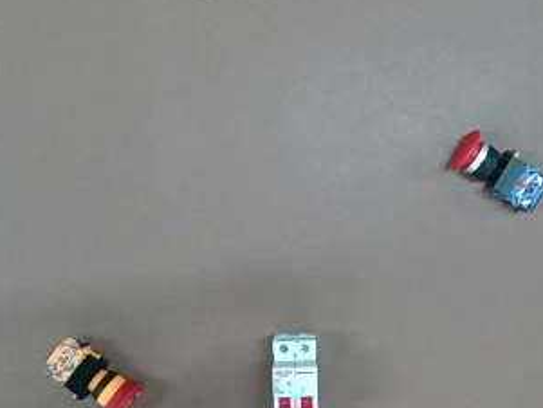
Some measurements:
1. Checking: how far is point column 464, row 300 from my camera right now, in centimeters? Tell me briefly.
From the lens, point column 464, row 300 is about 60 centimeters away.
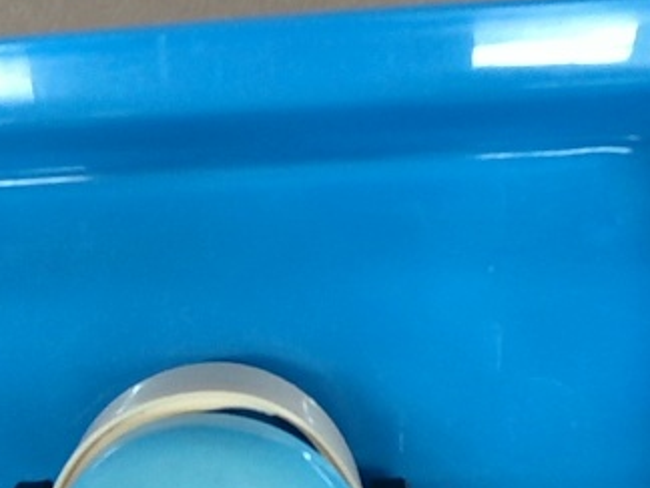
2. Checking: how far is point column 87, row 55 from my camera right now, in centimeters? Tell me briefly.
From the lens, point column 87, row 55 is about 12 centimeters away.
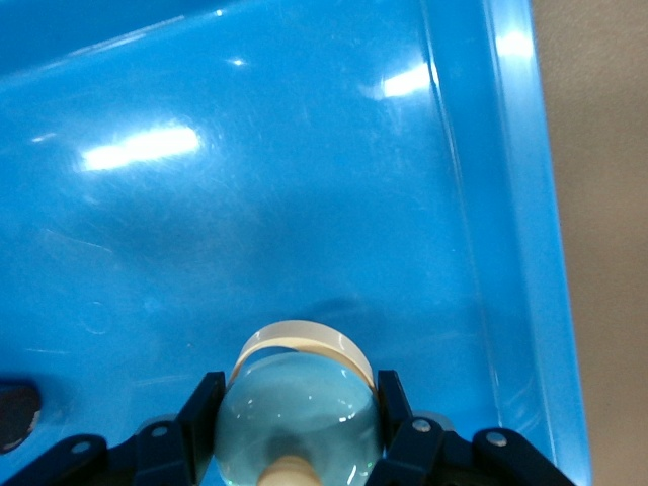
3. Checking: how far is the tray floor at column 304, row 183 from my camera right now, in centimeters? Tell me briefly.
From the lens, the tray floor at column 304, row 183 is about 16 centimeters away.
